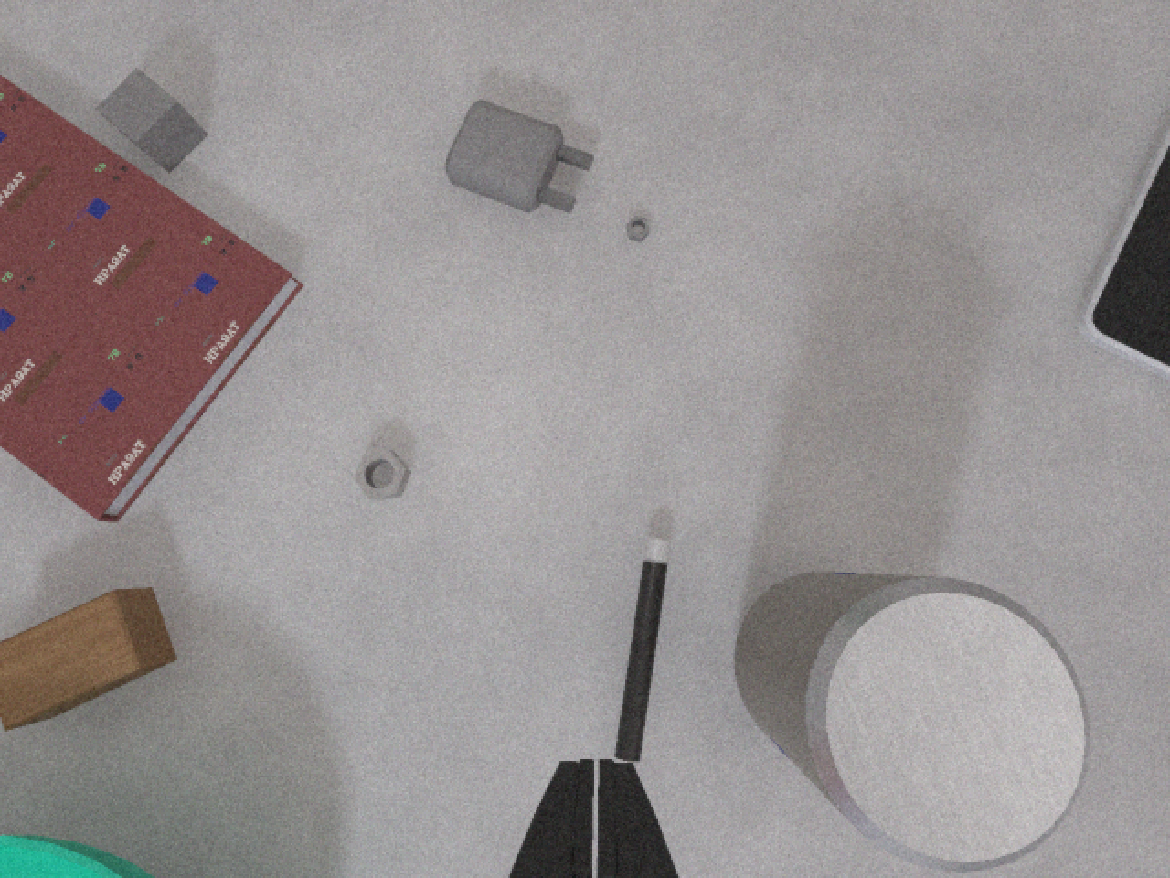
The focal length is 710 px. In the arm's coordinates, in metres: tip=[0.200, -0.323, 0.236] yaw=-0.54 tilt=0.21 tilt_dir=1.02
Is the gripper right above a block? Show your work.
Block: pixel (81, 655)
Going straight down, the gripper lands at: (598, 637)
Gap right in the picture ≈ -0.198 m
Gap up in the picture ≈ -0.008 m
Picture right, in the arm's axes = (cos(yaw), sin(yaw)) = (cos(-0.54), sin(-0.54)) = (0.858, -0.514)
Picture up, in the arm's axes = (-sin(yaw), cos(yaw)) = (0.514, 0.858)
Move = gap right × picture right + gap up × picture up = -0.198 × (0.858, -0.514) + (-0.008) × (0.514, 0.858) = (-0.174, 0.095) m
Goal = tip + move = (0.200, -0.323) + (-0.174, 0.095) = (0.026, -0.228) m
Length of the move = √((-0.174)² + 0.095²) = 0.198 m
Lined up (within 0.02 m)? 0.198 ≥ 0.02, so no
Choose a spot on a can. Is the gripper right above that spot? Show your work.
Can: pixel (920, 710)
Going straight down, the gripper lands at: (598, 637)
Gap right in the picture ≈ 0.084 m
Gap up in the picture ≈ -0.006 m
Picture right, in the arm's axes = (cos(yaw), sin(yaw)) = (cos(-0.54), sin(-0.54)) = (0.858, -0.514)
Picture up, in the arm's axes = (-sin(yaw), cos(yaw)) = (0.514, 0.858)
Move = gap right × picture right + gap up × picture up = 0.084 × (0.858, -0.514) + (-0.006) × (0.514, 0.858) = (0.069, -0.048) m
Goal = tip + move = (0.200, -0.323) + (0.069, -0.048) = (0.269, -0.371) m
Length of the move = √(0.069² + (-0.048)²) = 0.084 m
Lined up (within 0.02 m)? 0.084 ≥ 0.02, so no
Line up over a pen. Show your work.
Pen: pixel (642, 652)
Going straight down, the gripper lands at: (598, 637)
Gap right in the picture ≈ 0.019 m
Gap up in the picture ≈ -0.004 m
Picture right, in the arm's axes = (cos(yaw), sin(yaw)) = (cos(-0.54), sin(-0.54)) = (0.858, -0.514)
Picture up, in the arm's axes = (-sin(yaw), cos(yaw)) = (0.514, 0.858)
Move = gap right × picture right + gap up × picture up = 0.019 × (0.858, -0.514) + (-0.004) × (0.514, 0.858) = (0.014, -0.013) m
Goal = tip + move = (0.200, -0.323) + (0.014, -0.013) = (0.214, -0.336) m
Length of the move = √(0.014² + (-0.013)²) = 0.019 m
Lined up already (within 0.02 m)? 0.019 < 0.02, so yes
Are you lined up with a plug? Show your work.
Plug: pixel (510, 158)
Going straight down, the gripper lands at: (598, 637)
Gap right in the picture ≈ -0.041 m
Gap up in the picture ≈ 0.205 m
Picture right, in the arm's axes = (cos(yaw), sin(yaw)) = (cos(-0.54), sin(-0.54)) = (0.858, -0.514)
Picture up, in the arm's axes = (-sin(yaw), cos(yaw)) = (0.514, 0.858)
Move = gap right × picture right + gap up × picture up = -0.041 × (0.858, -0.514) + 0.205 × (0.514, 0.858) = (0.070, 0.197) m
Goal = tip + move = (0.200, -0.323) + (0.070, 0.197) = (0.270, -0.126) m
Length of the move = √(0.070² + 0.197²) = 0.209 m
Lined up (within 0.02 m)? 0.209 ≥ 0.02, so no
